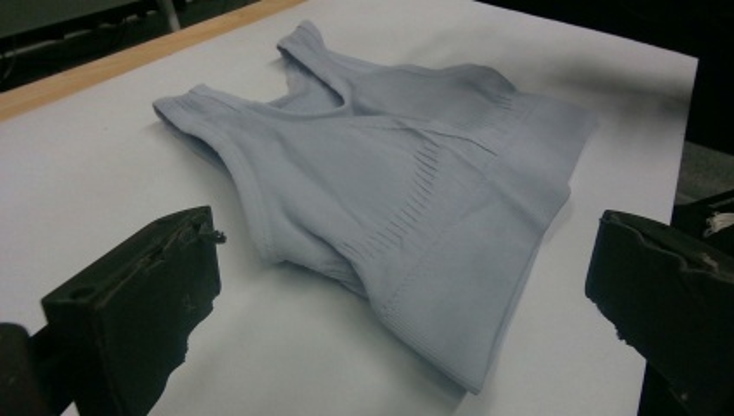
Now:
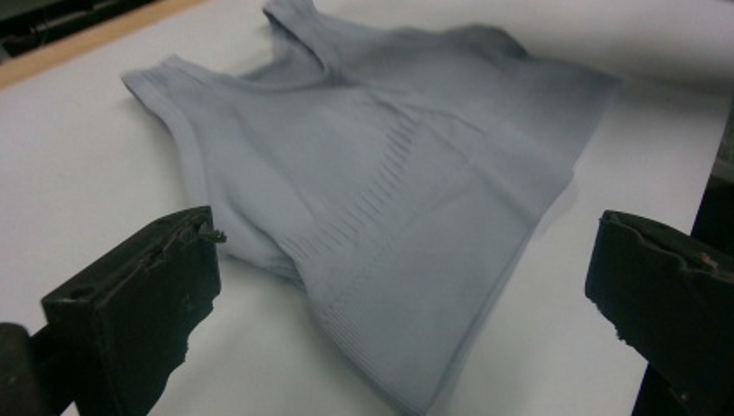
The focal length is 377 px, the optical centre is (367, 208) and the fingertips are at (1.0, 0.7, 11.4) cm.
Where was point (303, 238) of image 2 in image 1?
[358, 243]
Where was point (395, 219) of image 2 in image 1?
[431, 227]
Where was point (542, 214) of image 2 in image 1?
[549, 223]
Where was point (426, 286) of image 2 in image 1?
[464, 283]
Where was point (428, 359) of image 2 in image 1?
[475, 343]
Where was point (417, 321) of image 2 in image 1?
[461, 312]
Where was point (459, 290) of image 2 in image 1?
[490, 287]
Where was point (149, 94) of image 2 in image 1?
[184, 119]
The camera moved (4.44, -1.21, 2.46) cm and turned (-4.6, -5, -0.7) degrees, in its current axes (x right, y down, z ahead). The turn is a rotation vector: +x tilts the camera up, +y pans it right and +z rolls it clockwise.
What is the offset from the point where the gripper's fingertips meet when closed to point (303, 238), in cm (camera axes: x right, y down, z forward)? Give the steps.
Same point in image 1: (358, 243)
Lens distortion: small
Corrected for the turn = (358, 243) rotated by (4.6, 5, 0.7) degrees = (391, 213)
Parallax in x = 391 - 303 = 88 px
Pixels from centre = 391 - 367 = 24 px
Depth = (focal length * move right - pixels from centre * move ahead) / parallax = (377 * 4.44 - 24 * 2.46) / 88 = (1673.88 - 59.04) / 88 = 1614.84 / 88 = 18.4 cm
Right of the camera = (x - centre x) * depth / focal length = (303 - 367) * 18.4 / 377 = -3.1 cm
Down from the camera = (y - centre y) * depth / focal length = (238 - 208) * 18.4 / 377 = 1.5 cm
From the fingertips = (right, down, depth) - fingertips = (-3.1, 1.5, 18.4) - (1.0, 0.7, 11.4) = (-4.1, 0.8, 7.0) cm
Between the fingers? no
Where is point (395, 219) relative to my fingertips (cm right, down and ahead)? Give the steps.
Same point in image 1: (431, 227)
Lens distortion: small
Corrected for the turn = (431, 227) rotated by (4.6, 5, 0.7) degrees = (465, 198)
Parallax in x = 465 - 395 = 70 px
Pixels from centre = 465 - 367 = 98 px
Depth = (focal length * move right - pixels from centre * move ahead) / parallax = (377 * 4.44 - 98 * 2.46) / 70 = (1673.88 - 241.08) / 70 = 1432.8 / 70 = 20.5 cm
Right of the camera = (x - centre x) * depth / focal length = (395 - 367) * 20.5 / 377 = 1.5 cm
Down from the camera = (y - centre y) * depth / focal length = (219 - 208) * 20.5 / 377 = 0.6 cm
From the fingertips = (right, down, depth) - fingertips = (1.5, 0.6, 20.5) - (1.0, 0.7, 11.4) = (0.5, -0.1, 9.1) cm
Between the fingers? no
